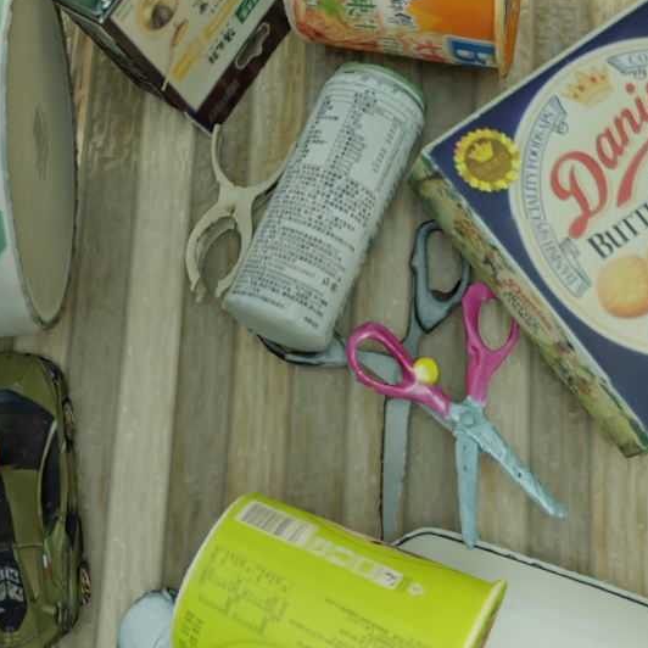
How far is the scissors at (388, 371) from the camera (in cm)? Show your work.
Edges: (410, 261), (563, 512)
Real size across the view ≈ 15.1 cm
Size in pixels = √((563 − 410)² + (512 − 261)²) = 294 px
Focal length ≈ 1120 px
Distance = focal length × real size / size in pixels = 1120 × 15.1 / 294 = 57.5 cm
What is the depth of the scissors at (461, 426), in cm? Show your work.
Edges: (486, 285), (543, 510)
Real size across the view ≈ 11.5 cm
Size in pixels = √((543 − 486)² + (510 − 285)²) = 232 px
Distance = focal length × real size / size in pixels = 1120 × 11.5 / 232 = 55.5 cm
